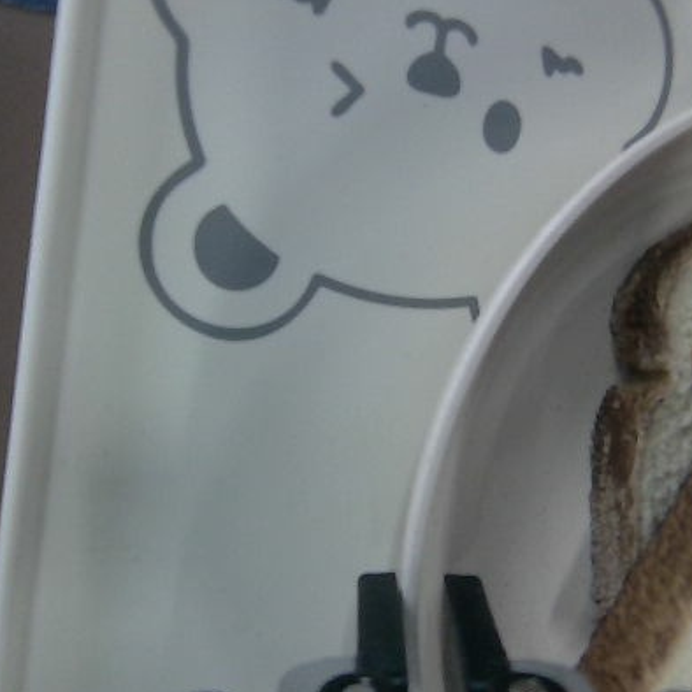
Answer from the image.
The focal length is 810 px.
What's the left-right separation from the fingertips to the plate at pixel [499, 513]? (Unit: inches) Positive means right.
+0.7
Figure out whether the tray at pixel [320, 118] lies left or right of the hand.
left
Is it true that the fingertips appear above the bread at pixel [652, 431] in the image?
no
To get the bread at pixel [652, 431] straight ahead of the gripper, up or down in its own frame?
up
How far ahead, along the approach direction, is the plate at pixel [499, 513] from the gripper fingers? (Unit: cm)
1.6
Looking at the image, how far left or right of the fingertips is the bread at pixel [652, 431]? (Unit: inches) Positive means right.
+1.9
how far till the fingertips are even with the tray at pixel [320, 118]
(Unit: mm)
9
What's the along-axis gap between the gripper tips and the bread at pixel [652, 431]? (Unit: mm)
10
